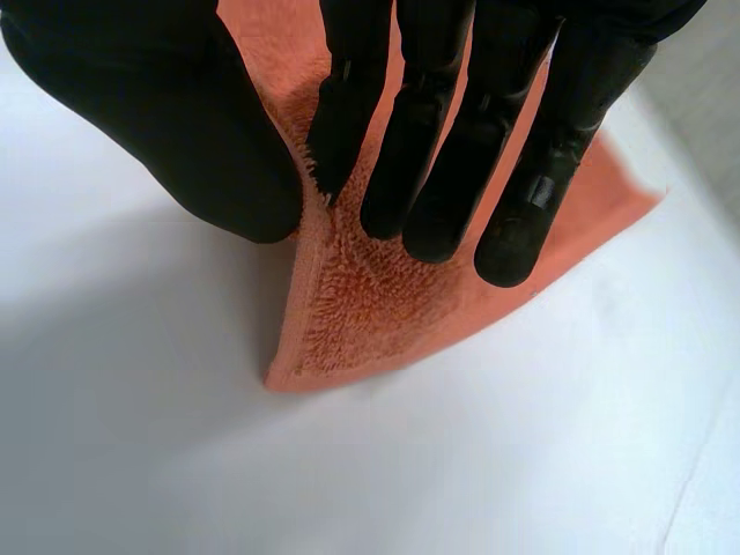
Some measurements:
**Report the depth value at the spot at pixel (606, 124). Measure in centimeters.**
46.5 cm.

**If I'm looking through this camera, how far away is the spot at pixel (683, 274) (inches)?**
16.1 in.

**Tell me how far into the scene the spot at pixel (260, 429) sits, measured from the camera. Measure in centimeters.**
14.4 cm.

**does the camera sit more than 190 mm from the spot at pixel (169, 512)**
No.

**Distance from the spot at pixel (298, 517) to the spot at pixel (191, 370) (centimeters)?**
5.6 cm.

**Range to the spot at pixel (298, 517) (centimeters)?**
13.9 cm.

